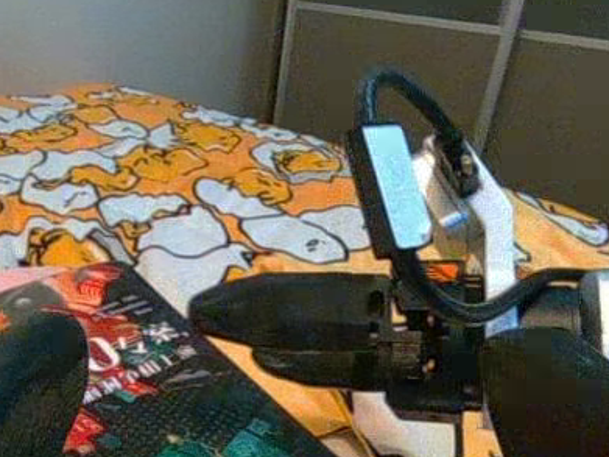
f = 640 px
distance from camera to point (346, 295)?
~226 millimetres
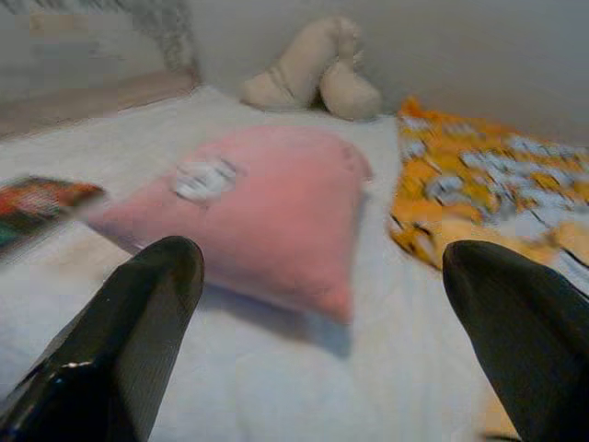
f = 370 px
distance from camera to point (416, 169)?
~785 millimetres
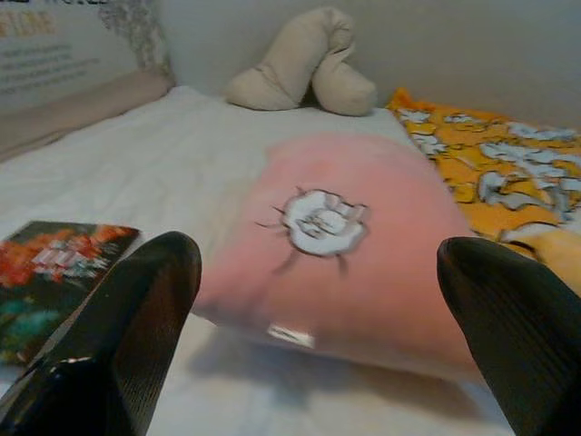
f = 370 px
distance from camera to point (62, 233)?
~433 millimetres
